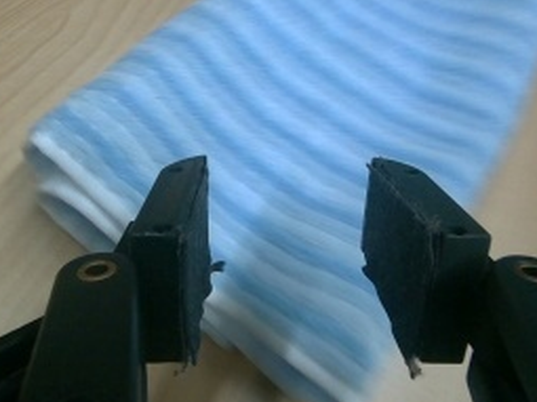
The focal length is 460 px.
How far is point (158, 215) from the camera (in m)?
0.081
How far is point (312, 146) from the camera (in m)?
0.181
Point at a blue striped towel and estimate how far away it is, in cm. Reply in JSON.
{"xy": [356, 55], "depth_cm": 21.1}
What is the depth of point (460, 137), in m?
0.195
